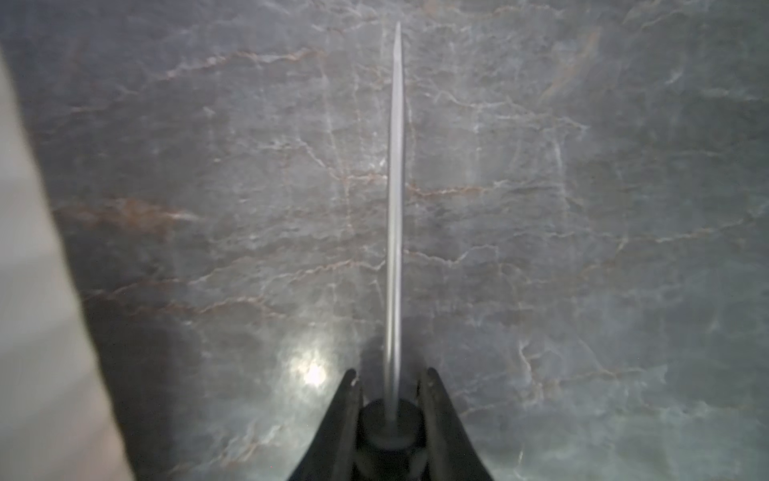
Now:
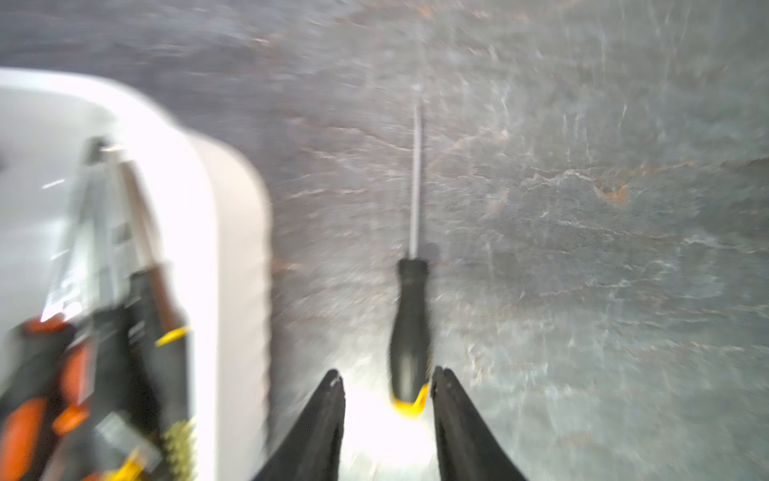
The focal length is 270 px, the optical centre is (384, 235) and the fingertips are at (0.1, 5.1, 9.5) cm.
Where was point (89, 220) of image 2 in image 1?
out of view
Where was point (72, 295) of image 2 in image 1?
out of view
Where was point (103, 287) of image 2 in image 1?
out of view
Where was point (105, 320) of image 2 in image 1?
out of view
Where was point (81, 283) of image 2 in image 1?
out of view
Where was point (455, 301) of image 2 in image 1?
[493, 263]
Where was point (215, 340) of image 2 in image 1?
out of view
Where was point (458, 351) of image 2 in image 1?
[499, 354]
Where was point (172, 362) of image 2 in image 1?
out of view
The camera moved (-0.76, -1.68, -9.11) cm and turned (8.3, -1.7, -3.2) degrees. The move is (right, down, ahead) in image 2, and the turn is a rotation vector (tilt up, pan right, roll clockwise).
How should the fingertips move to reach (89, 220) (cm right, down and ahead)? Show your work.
Same point in image 1: out of view, so can't triangulate
Depth ~ 16.5 cm
Right of the camera ~ -18.2 cm
Down from the camera ~ -0.8 cm
From the fingertips = (right, down, depth) - fingertips = (-18.2, -0.8, 16.5) - (0.1, 5.1, 9.5) = (-18.3, -5.9, 7.0) cm
Between the fingers? no
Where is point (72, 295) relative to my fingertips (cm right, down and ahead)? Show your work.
Same point in image 1: out of view, so can't triangulate
Depth ~ 16.8 cm
Right of the camera ~ -19.5 cm
Down from the camera ~ 3.5 cm
From the fingertips = (right, down, depth) - fingertips = (-19.5, 3.5, 16.8) - (0.1, 5.1, 9.5) = (-19.6, -1.6, 7.3) cm
Between the fingers? no
